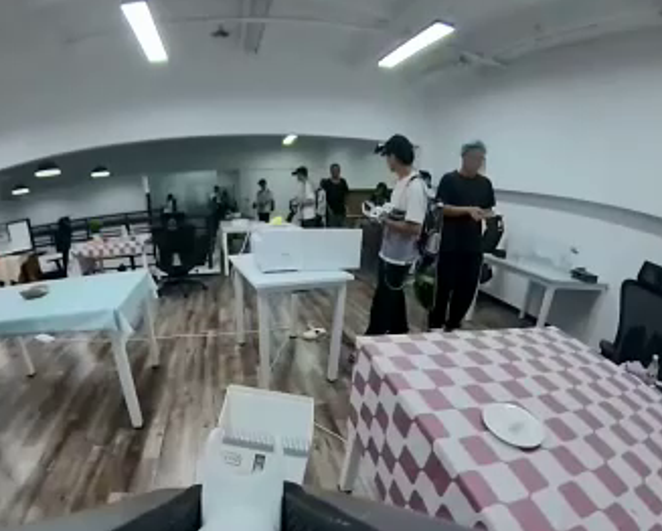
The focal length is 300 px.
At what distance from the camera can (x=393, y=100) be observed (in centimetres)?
484.4

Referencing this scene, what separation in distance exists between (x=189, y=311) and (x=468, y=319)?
10.247 feet

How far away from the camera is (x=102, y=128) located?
3491 mm

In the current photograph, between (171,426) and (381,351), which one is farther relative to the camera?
(171,426)

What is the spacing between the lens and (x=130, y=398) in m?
1.26

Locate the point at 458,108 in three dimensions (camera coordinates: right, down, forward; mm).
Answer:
(1891, -2287, 4464)

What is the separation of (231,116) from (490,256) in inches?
144.77

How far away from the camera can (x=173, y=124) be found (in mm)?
3865

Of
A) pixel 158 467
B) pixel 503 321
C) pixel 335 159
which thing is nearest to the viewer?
pixel 158 467

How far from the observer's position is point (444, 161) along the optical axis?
4902 millimetres

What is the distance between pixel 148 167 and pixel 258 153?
6.115ft

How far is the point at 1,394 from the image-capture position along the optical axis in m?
1.24

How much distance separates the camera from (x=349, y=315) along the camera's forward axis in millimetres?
3263

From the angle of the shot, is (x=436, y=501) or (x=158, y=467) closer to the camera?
(x=436, y=501)

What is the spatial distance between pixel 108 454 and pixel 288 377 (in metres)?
1.26

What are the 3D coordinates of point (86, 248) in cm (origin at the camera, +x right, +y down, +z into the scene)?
(-287.9, -35.7, 297.2)

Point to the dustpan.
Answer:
(262, 430)

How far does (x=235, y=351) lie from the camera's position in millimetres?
2289
